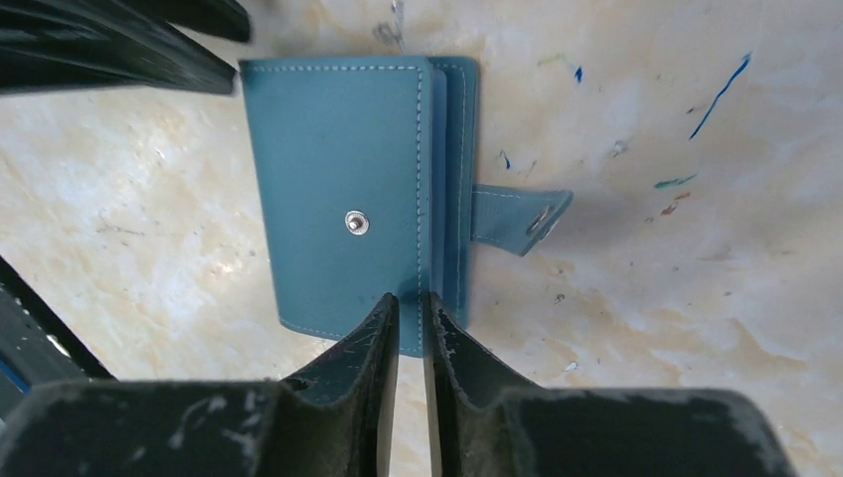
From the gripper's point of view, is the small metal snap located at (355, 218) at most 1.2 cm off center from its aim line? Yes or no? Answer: no
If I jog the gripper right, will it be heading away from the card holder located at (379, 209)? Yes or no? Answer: yes
